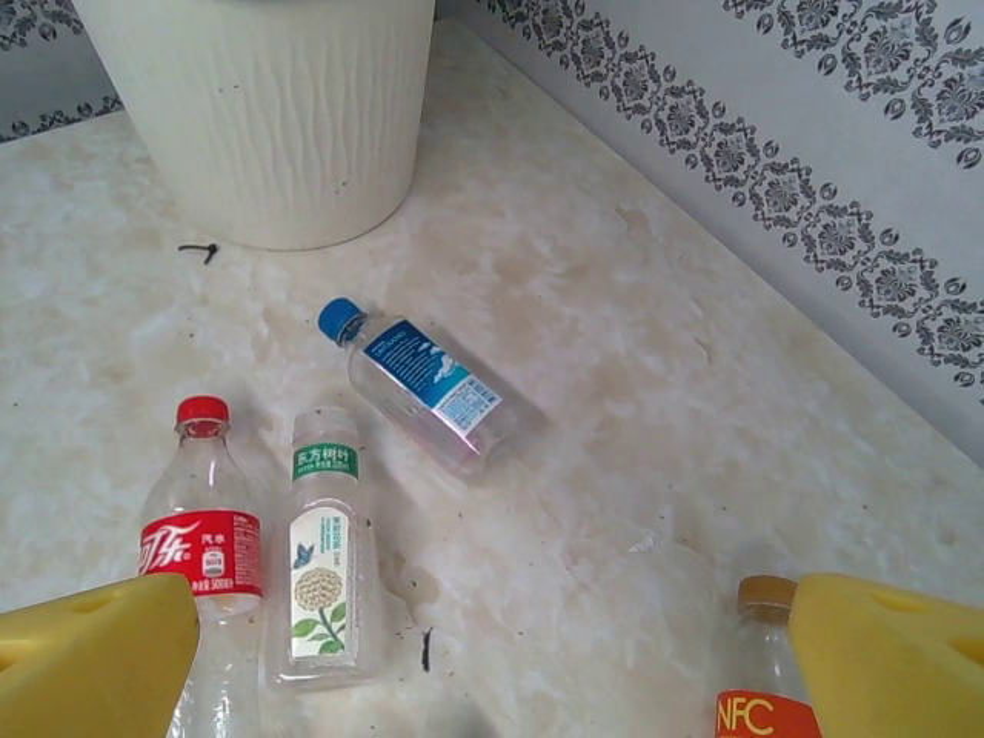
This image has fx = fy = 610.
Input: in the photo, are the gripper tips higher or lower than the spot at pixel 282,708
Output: higher
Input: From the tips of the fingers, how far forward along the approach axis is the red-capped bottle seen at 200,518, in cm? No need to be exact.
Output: 19 cm
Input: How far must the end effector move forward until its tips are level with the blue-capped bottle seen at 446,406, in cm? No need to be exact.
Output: 27 cm
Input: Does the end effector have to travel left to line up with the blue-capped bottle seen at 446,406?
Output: yes
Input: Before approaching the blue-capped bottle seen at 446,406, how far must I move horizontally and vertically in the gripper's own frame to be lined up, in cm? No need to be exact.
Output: 3 cm left, 11 cm down
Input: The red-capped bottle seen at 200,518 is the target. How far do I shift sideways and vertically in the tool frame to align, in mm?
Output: 156 mm left, 137 mm down
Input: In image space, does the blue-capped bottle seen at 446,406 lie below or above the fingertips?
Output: above
